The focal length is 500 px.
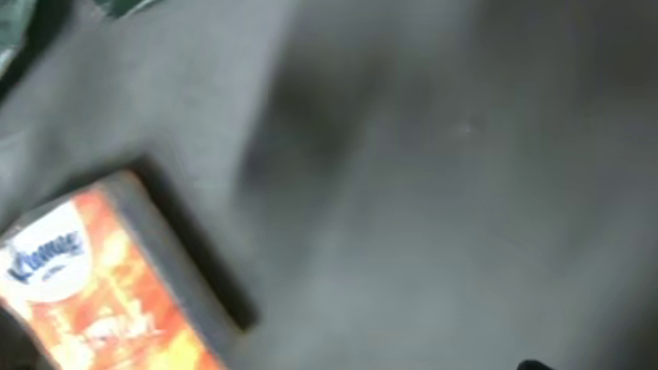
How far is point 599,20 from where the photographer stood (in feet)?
0.525

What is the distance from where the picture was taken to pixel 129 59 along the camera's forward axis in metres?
0.158

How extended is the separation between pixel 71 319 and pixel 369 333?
102 millimetres

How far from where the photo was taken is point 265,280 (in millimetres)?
178

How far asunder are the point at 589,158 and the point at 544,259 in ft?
0.117

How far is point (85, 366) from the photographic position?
0.488 feet

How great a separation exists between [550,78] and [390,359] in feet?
0.358

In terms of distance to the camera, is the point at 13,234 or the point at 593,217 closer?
the point at 13,234

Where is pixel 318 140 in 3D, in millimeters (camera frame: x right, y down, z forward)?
(-4, -14, 167)

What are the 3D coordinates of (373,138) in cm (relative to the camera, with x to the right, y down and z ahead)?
(1.4, -1.5, 16.7)

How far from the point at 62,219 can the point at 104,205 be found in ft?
0.043

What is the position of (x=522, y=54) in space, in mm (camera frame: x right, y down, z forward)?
(58, -39, 162)

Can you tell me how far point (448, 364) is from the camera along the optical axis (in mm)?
186

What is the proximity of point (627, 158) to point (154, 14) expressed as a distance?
0.511 feet

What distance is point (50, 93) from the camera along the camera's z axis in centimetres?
15.9

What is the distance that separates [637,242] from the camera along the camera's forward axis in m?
0.176

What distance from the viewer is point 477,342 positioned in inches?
7.27

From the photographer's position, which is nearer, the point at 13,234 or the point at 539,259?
the point at 13,234

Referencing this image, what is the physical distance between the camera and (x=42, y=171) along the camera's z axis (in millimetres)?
164

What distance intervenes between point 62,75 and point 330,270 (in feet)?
0.365
